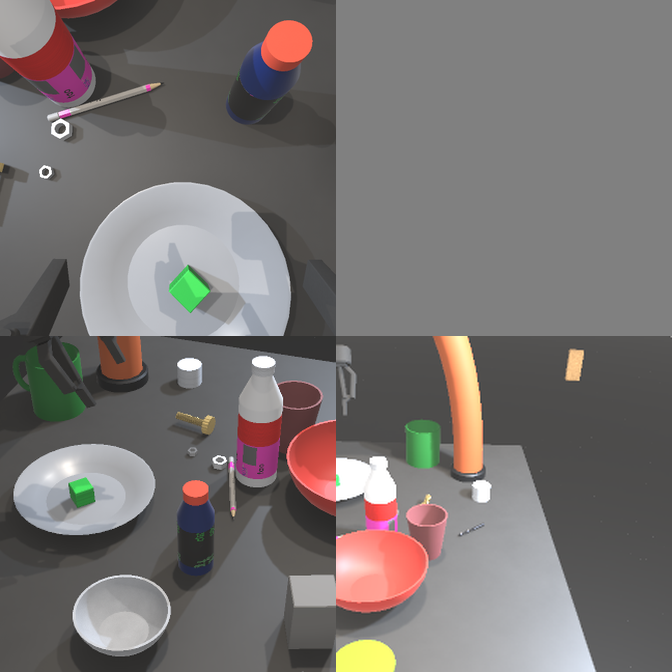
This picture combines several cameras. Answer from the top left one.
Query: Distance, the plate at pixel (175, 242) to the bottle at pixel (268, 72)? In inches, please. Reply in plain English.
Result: The vector from the plate at pixel (175, 242) to the bottle at pixel (268, 72) has a length of 7.1 inches.
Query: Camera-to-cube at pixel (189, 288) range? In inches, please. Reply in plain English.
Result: The distance from the camera to the cube at pixel (189, 288) is 10.6 inches.
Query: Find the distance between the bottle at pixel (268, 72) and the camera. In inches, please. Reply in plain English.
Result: The bottle at pixel (268, 72) lies at roughly 8.6 inches from the camera.
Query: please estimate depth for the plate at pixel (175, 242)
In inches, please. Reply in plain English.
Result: The camera is separated from the plate at pixel (175, 242) by 11.9 inches.
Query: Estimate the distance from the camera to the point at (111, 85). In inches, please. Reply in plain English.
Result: The estimated depth of the point at (111, 85) from the camera is 13.0 inches.
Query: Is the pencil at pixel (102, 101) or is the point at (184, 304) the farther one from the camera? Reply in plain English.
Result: Of the pencil at pixel (102, 101) and the point at (184, 304), the more distant from the viewpoint is the pencil at pixel (102, 101).
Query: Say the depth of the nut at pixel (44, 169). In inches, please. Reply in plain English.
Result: The distance from the camera to the nut at pixel (44, 169) comes out to 12.5 inches.
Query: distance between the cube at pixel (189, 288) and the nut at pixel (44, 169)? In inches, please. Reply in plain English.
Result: distance from the cube at pixel (189, 288) to the nut at pixel (44, 169) is roughly 7.6 inches
